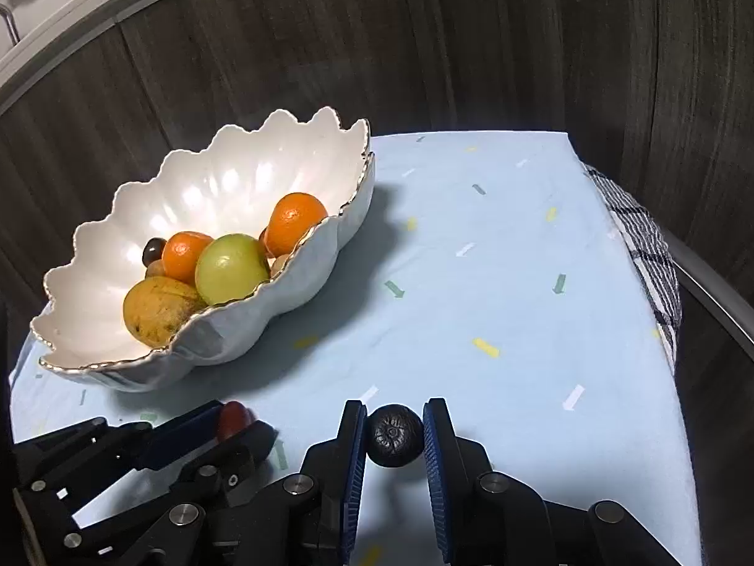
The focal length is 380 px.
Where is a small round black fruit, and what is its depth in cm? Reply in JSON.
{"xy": [393, 430], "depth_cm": 11.4}
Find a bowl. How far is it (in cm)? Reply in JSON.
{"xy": [227, 187], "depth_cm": 32.7}
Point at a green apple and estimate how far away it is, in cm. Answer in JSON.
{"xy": [231, 265], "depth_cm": 19.6}
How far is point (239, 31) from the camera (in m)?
0.380
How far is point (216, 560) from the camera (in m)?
0.062
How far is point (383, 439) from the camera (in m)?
0.113
